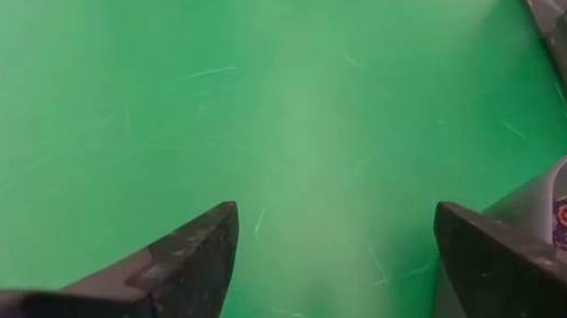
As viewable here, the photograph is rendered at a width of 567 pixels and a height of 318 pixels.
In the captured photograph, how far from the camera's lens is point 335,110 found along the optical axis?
0.698ft

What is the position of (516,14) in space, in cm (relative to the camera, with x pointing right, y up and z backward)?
(18.5, 11.4, -27.2)

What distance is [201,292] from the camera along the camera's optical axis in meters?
0.08

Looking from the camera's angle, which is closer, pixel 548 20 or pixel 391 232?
pixel 391 232

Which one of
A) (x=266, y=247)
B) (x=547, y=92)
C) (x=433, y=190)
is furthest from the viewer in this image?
(x=547, y=92)

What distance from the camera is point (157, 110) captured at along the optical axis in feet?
0.65

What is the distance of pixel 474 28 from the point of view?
25.8 centimetres

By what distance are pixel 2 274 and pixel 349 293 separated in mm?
153

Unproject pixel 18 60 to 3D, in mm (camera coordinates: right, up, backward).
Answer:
(-141, 53, -200)

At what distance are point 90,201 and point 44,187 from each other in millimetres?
22

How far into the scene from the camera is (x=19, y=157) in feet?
0.59

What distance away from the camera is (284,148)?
0.20 m

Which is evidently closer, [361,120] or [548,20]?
[361,120]

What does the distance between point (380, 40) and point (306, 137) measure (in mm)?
94

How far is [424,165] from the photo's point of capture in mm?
206

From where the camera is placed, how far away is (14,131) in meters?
0.18

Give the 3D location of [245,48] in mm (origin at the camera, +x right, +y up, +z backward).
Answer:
(-23, 68, -222)

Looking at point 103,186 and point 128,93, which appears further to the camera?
point 128,93

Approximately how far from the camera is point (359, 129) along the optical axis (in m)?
0.21

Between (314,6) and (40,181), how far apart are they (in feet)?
0.63

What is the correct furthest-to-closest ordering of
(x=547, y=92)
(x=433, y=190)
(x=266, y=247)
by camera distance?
(x=547, y=92) → (x=433, y=190) → (x=266, y=247)

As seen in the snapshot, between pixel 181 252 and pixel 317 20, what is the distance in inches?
8.08

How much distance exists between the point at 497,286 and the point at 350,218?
0.11m
